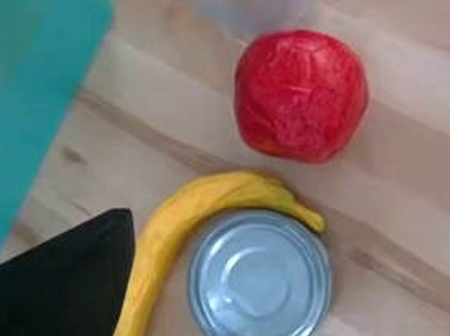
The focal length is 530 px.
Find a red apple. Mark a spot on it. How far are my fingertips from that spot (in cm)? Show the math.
Where the fingertips would meet: pixel (328, 236), depth ≈ 10.9 cm
Red apple: pixel (299, 95), depth ≈ 27.6 cm
Ahead = object depth - fingertip depth = 27.6 - 10.9 = 16.7 cm
Right of the fingertips ≈ 0.1 cm
Down from the fingertips ≈ -4.5 cm
Straight-line distance = sqrt(ahead^2 + right^2 + down^2) = sqrt(16.7^2 + 0.1^2 + (-4.5)^2) = 17.3 cm
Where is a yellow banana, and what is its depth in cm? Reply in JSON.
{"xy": [153, 246], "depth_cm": 32.4}
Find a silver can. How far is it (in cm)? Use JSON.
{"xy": [258, 283], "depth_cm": 31.2}
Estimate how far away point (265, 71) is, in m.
0.284
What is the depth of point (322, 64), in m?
0.279
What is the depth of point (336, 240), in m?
0.334
